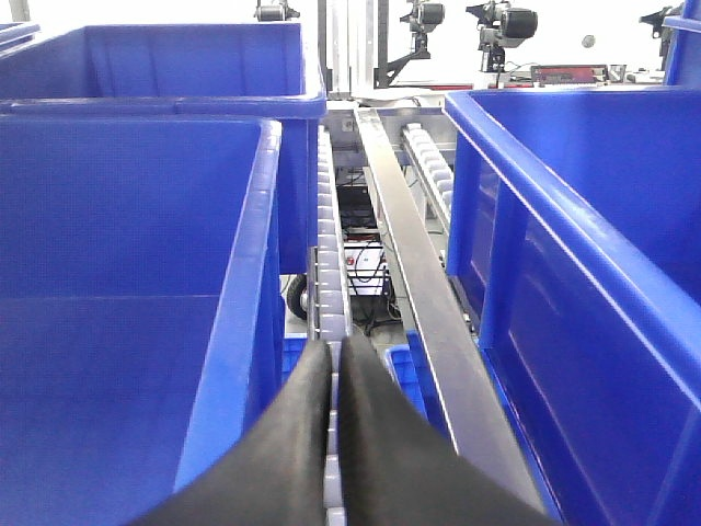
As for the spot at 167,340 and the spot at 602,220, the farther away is the spot at 167,340.
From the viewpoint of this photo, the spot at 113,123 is forty centimetres away.
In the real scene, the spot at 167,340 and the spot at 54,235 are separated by thirteen centimetres, point to point.
